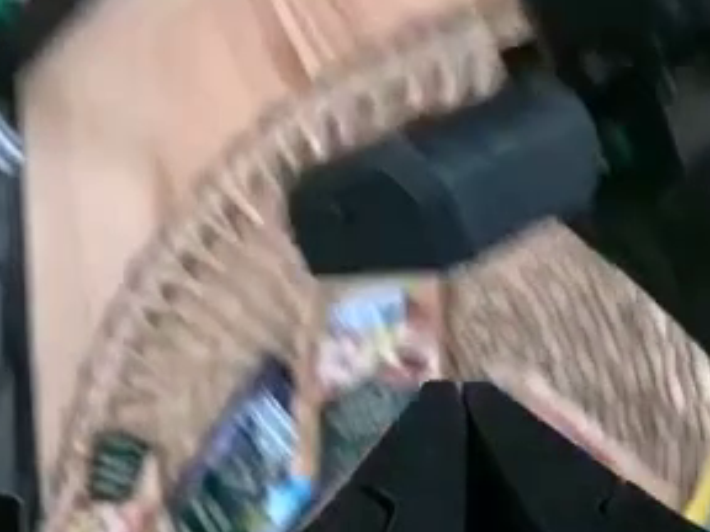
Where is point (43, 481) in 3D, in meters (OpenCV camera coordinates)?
(-0.155, 0.108, 0.404)

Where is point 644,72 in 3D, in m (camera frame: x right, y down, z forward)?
(0.054, -0.036, 0.148)

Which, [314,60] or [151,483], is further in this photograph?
[314,60]

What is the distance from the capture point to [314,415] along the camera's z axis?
0.991ft

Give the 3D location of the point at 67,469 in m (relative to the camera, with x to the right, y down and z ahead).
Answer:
(-0.138, 0.098, 0.390)

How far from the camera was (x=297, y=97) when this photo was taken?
0.417m

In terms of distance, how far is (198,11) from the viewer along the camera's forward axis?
1.732 feet

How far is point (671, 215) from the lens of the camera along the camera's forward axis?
15.9 centimetres

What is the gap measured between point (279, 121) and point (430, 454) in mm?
344

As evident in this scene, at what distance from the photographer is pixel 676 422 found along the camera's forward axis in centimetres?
21.9

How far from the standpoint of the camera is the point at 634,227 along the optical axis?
175mm

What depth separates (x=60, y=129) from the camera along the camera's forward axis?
58.1 cm

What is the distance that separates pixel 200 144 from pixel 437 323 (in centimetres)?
22.2

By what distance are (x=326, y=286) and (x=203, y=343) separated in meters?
0.072

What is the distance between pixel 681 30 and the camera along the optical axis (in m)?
0.143

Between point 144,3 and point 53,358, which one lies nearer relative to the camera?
point 53,358

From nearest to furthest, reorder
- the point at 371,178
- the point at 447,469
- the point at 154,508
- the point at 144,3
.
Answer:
1. the point at 447,469
2. the point at 371,178
3. the point at 154,508
4. the point at 144,3

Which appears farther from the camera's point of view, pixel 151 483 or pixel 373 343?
pixel 151 483

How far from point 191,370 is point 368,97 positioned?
0.148 metres

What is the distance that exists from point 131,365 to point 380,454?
334 mm

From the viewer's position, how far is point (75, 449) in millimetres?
393

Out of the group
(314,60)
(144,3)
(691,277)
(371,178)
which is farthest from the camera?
(144,3)

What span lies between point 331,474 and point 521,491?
8.56 inches
